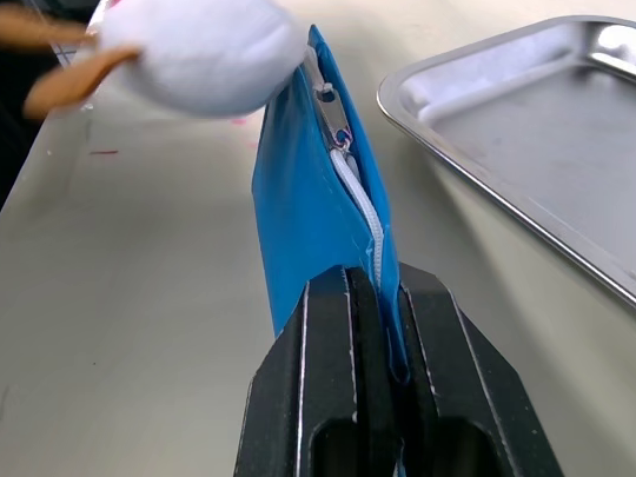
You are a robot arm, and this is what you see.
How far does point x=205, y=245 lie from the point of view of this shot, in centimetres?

20.6 centimetres, roughly.

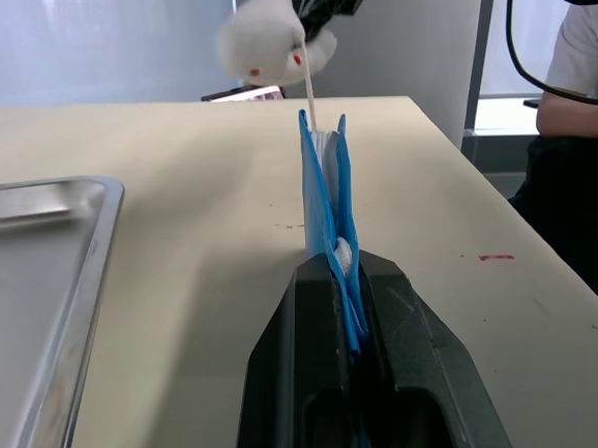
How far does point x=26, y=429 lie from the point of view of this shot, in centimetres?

14.4 centimetres, roughly.

